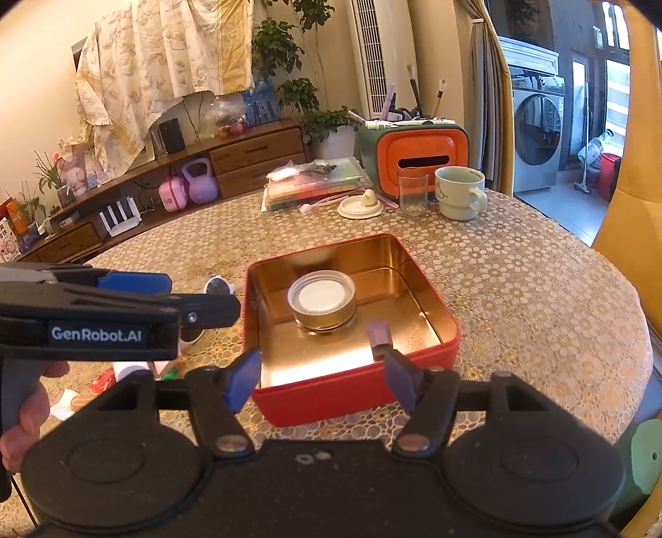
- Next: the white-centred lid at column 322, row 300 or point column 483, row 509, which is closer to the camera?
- point column 483, row 509
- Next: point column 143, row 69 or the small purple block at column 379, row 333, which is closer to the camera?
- the small purple block at column 379, row 333
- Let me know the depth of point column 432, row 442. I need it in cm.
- roughly 5.6 centimetres
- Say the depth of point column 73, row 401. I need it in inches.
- roughly 10.9 inches
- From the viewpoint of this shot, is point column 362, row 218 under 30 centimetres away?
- no
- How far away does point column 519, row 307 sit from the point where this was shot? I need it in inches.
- roughly 12.5 inches
